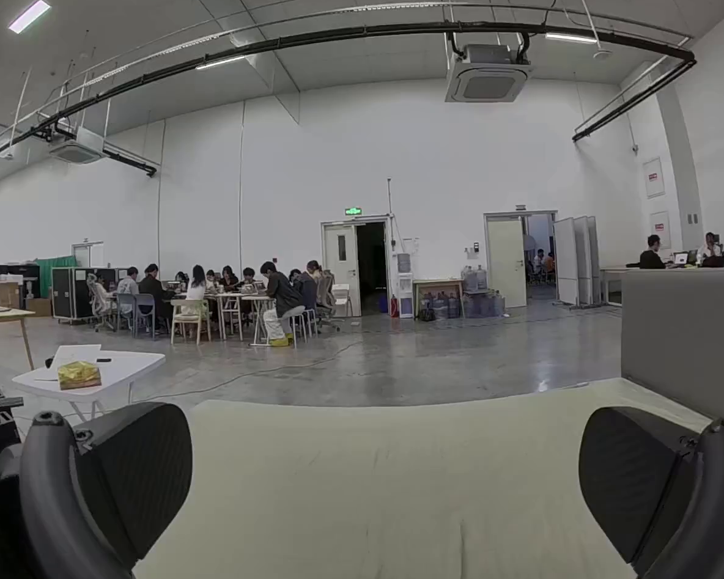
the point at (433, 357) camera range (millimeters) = 4062
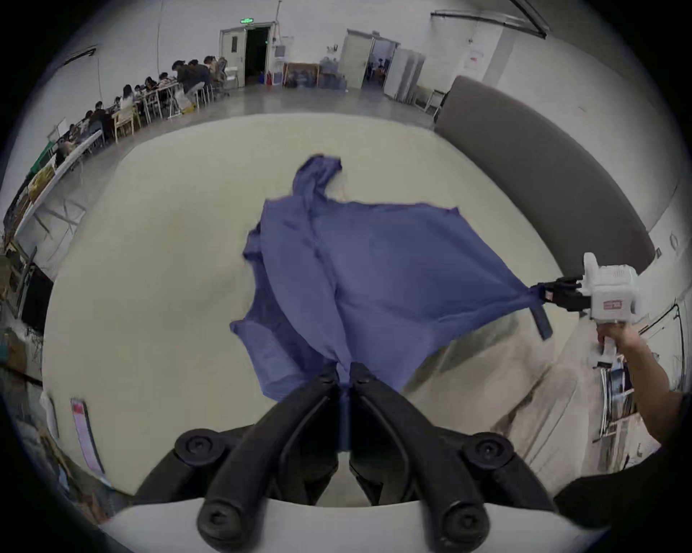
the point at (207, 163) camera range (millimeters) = 493
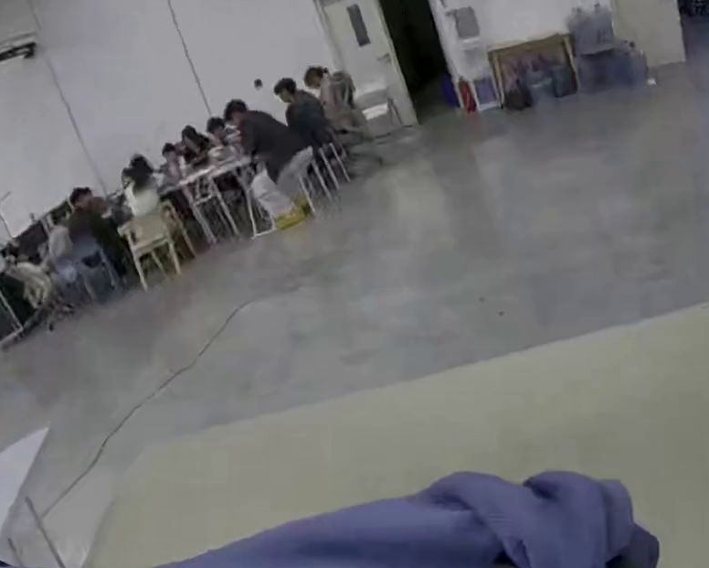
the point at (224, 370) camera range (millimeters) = 2904
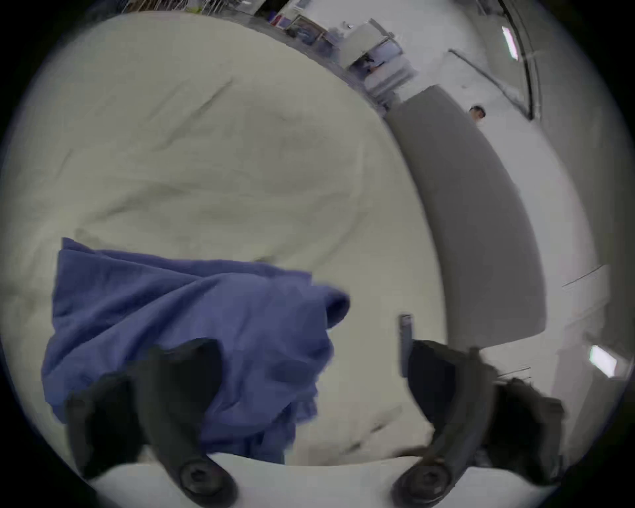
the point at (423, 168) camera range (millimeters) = 816
